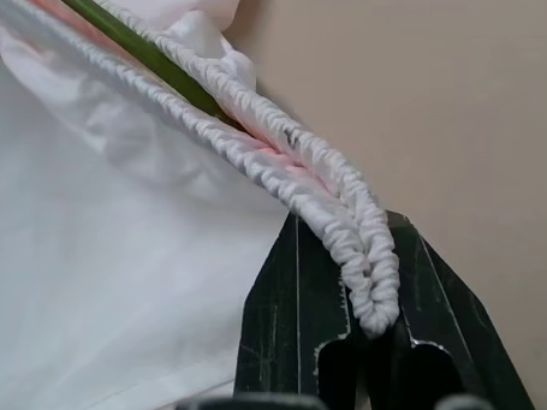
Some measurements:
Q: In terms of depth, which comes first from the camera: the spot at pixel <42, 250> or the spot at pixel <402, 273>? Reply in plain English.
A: It looks like the spot at pixel <402, 273> is nearer.
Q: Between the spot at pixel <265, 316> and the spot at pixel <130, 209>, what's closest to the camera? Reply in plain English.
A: The spot at pixel <265, 316> is closest.
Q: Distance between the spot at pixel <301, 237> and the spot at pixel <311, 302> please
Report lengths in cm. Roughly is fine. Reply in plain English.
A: Around 1 centimeter, point to point.
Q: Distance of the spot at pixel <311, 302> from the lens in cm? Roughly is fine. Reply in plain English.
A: Around 6 centimeters.
